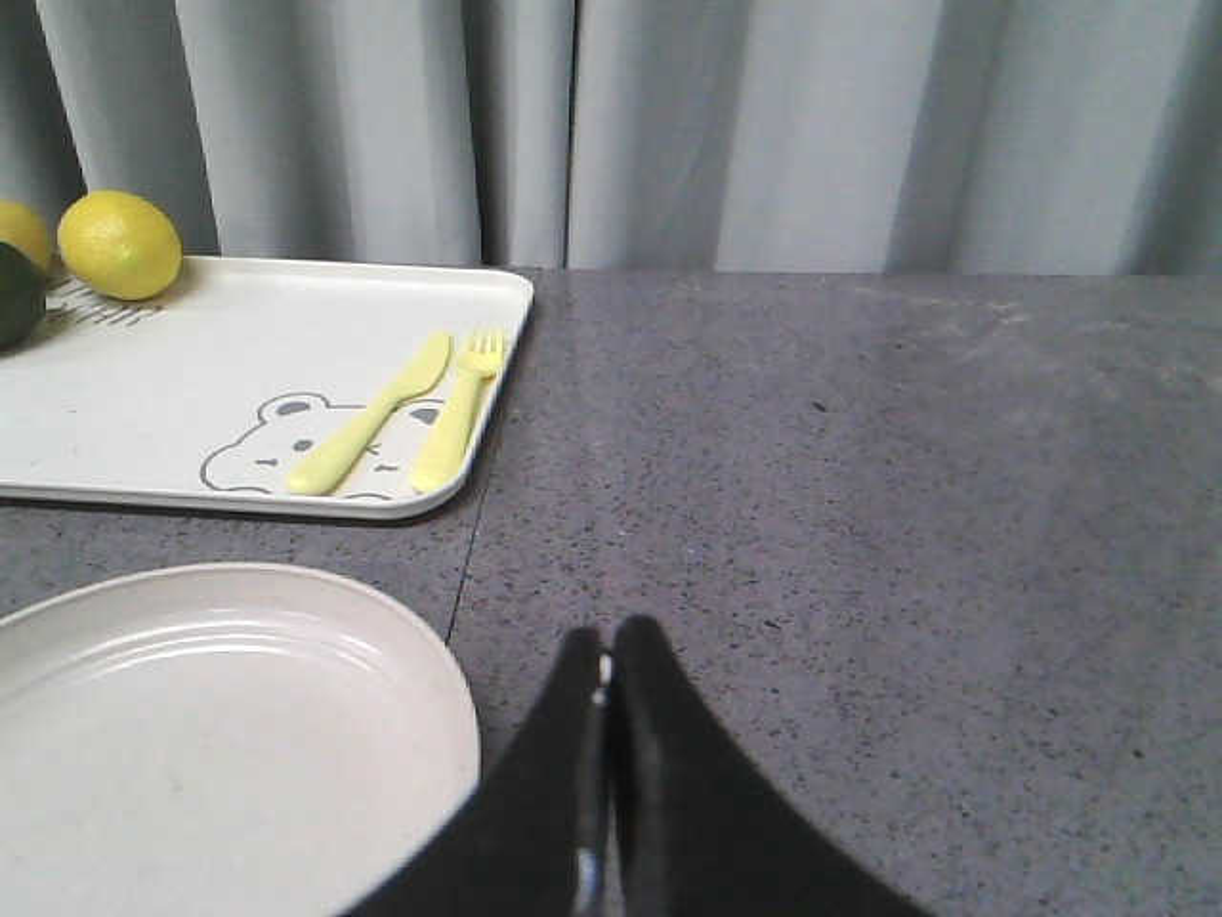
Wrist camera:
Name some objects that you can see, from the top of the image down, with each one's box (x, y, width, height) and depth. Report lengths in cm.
1. yellow lemon: [57, 189, 126, 111]; 56.6 cm
2. white tray: [0, 258, 533, 260]; 50.6 cm
3. yellow fork: [409, 329, 97, 164]; 44.2 cm
4. yellow knife: [286, 331, 167, 164]; 44.0 cm
5. white plate: [0, 564, 479, 353]; 31.6 cm

